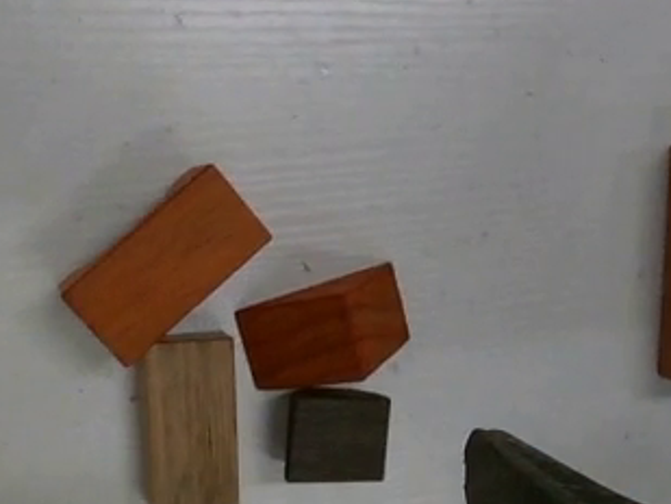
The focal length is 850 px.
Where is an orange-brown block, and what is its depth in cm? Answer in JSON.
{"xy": [333, 331], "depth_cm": 27.4}
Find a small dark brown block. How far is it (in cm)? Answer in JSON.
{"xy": [337, 426], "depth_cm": 28.8}
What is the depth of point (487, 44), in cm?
29.7
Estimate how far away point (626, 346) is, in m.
0.329
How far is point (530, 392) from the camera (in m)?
0.322
